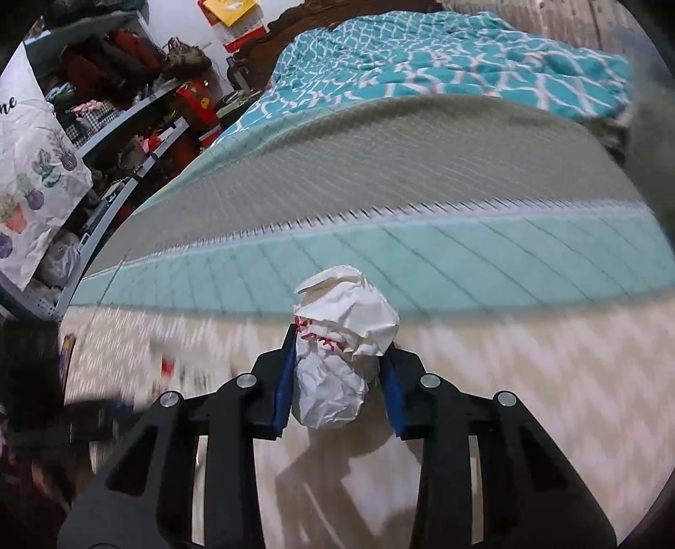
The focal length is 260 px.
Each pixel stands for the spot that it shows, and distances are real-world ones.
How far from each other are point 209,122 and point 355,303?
6.951 feet

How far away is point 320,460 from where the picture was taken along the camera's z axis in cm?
10.9

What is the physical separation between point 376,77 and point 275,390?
0.600 meters

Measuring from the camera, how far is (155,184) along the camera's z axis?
1.254m

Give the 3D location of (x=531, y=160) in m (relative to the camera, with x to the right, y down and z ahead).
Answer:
(0.189, -0.108, 0.183)

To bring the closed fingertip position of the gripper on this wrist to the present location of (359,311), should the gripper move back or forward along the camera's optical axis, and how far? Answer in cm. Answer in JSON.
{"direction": "back", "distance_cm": 3.9}

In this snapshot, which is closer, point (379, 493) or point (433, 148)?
point (379, 493)

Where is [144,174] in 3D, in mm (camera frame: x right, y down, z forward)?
(-1104, -564, 1117)

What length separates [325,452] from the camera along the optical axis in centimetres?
11.1

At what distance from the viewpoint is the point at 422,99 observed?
0.904 ft

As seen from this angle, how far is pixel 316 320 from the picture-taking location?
9.3cm

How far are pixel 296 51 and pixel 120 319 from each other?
1.844 meters

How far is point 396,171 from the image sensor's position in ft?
0.769

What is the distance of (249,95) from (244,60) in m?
0.396

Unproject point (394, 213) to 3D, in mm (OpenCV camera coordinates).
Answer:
(46, -46, 199)

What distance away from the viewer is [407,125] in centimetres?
27.9

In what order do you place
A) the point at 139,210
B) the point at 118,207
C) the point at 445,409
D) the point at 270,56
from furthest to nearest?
the point at 270,56, the point at 118,207, the point at 139,210, the point at 445,409

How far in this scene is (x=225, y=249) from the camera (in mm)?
251

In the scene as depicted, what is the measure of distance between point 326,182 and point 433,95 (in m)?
0.199

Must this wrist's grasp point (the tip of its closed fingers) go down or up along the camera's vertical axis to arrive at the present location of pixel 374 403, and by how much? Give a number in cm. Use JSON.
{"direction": "down", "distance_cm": 3.0}

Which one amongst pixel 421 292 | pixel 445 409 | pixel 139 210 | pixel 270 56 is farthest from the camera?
pixel 270 56

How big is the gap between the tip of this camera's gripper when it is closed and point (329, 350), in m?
0.042

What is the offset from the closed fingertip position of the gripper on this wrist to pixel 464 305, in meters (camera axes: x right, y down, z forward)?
(0.072, -0.018, 0.006)

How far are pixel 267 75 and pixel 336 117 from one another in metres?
1.910

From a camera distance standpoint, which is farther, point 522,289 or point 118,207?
point 118,207

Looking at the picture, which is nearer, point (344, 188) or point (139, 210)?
point (344, 188)

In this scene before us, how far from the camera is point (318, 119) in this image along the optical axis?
1.154 ft
